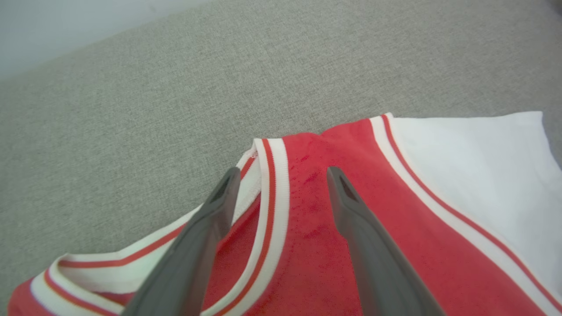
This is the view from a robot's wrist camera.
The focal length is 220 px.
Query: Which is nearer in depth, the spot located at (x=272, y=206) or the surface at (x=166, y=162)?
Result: spot located at (x=272, y=206)
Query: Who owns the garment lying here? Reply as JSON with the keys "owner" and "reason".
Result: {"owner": null, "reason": "The photo doesn't show who it belongs to."}
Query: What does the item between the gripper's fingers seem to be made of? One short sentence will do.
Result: It seems to be made of soft fabric.
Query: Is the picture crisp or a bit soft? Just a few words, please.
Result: A bit soft and hazy.
